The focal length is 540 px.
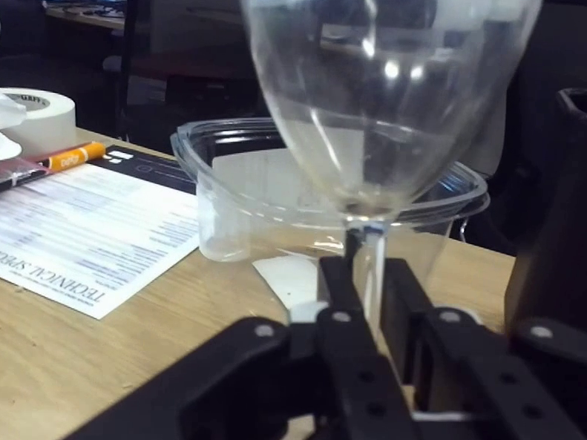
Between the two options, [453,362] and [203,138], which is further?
[203,138]

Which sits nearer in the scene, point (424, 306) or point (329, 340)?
point (329, 340)

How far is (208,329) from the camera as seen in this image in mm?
360

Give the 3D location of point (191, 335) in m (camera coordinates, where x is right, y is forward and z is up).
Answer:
(-0.067, 0.352, -0.075)

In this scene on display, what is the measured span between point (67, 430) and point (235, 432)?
194 mm

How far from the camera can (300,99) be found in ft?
0.45

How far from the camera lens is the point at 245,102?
5.589 feet

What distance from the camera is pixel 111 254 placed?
429mm

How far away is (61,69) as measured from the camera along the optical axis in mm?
2760

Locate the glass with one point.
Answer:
(388,92)

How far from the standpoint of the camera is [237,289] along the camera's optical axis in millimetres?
410

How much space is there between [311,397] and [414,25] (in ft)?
0.28

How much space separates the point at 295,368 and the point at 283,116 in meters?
0.06

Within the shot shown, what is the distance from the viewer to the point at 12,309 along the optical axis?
1.146 feet

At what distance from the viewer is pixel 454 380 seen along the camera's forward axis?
108 millimetres

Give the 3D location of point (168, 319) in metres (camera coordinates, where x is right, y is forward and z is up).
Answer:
(-0.085, 0.363, -0.067)

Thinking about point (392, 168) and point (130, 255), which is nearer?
point (392, 168)

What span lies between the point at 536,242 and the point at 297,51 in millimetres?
231
